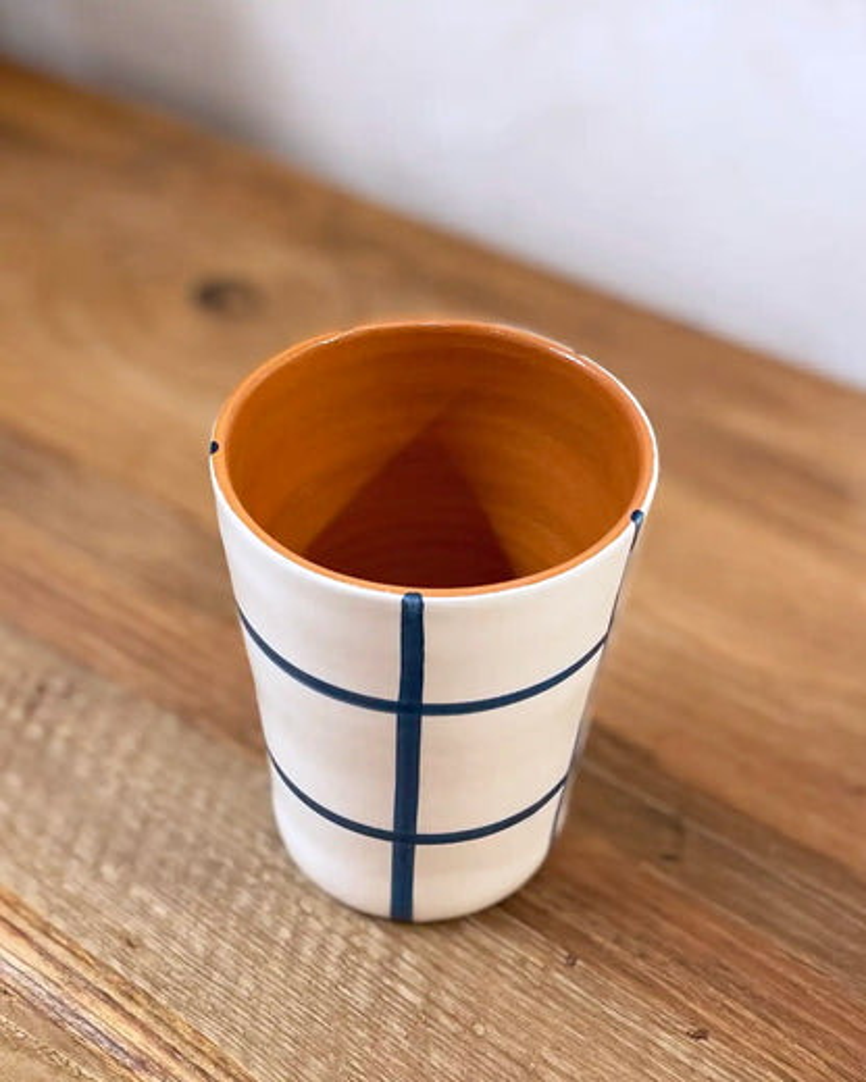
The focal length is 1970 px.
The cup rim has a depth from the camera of 0.40 m.
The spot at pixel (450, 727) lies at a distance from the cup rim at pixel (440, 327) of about 0.09 m.
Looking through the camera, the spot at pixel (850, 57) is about 0.54 m away.
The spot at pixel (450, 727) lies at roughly 0.37 m from the camera.
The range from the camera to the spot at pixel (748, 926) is 0.43 m.
